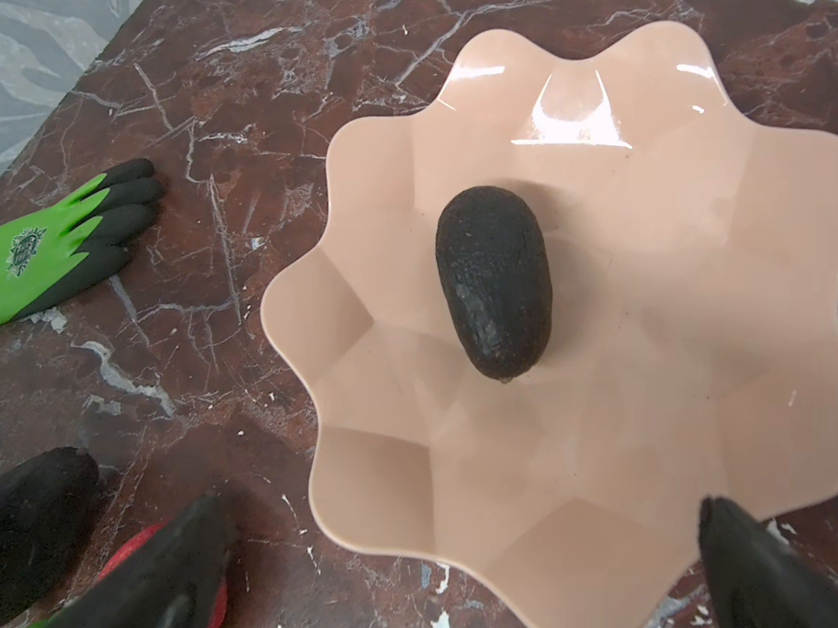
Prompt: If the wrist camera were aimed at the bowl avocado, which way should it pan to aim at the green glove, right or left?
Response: Left

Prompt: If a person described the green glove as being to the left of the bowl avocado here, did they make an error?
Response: No

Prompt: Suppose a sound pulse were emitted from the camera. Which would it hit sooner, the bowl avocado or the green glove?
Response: The bowl avocado

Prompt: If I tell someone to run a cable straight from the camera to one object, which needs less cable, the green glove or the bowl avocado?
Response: The bowl avocado

